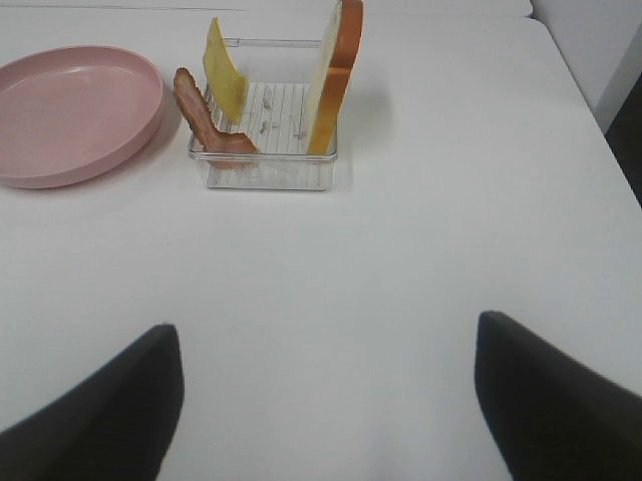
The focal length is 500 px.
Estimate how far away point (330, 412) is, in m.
0.342
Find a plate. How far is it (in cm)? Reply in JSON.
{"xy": [81, 107], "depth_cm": 54.4}
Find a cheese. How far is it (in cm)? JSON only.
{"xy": [228, 85], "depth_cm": 53.4}
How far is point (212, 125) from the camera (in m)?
0.461
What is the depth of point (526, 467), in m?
0.098
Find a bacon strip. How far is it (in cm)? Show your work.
Pixel: (217, 140)
Endpoints: (174, 85), (234, 152)
Apparent span = √((234 - 174)² + (152 - 85)²) = 90 px
Physical span ≈ 7.7 cm
Distance from the camera = focal length × physical span / apparent span = 500 × 7.7 / 90 = 42.8 cm
